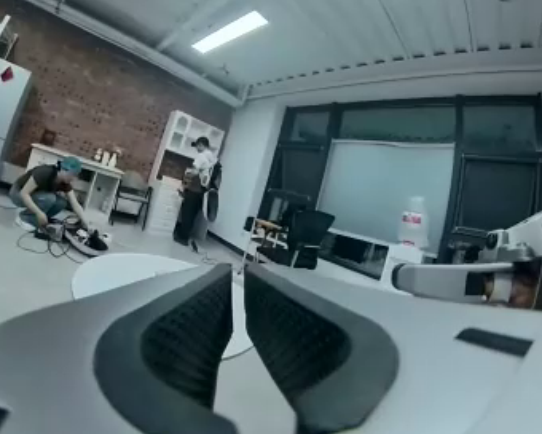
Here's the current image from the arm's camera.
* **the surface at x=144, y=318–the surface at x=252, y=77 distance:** 428.9cm
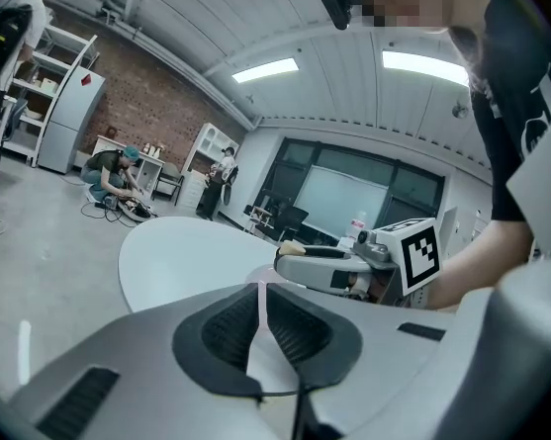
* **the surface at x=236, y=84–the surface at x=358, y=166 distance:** 306.1cm
